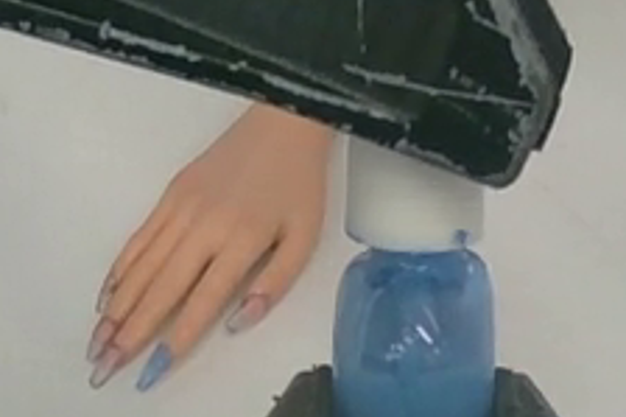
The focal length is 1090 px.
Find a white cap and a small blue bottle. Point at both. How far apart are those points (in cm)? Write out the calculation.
White cap: at (406, 202), depth ≈ 13.0 cm
Small blue bottle: at (412, 309), depth ≈ 12.9 cm
Difference in the image plane ≈ 1.3 cm
Depth difference = 13.0 − 12.9 = 0.1 cm
Straight-line distance = √(difference in the image plane² + depth difference²) = √(1.3² + 0.1²) = 1.3 cm
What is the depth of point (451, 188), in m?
0.130
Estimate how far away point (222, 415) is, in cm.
55.2
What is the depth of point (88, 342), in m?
0.562
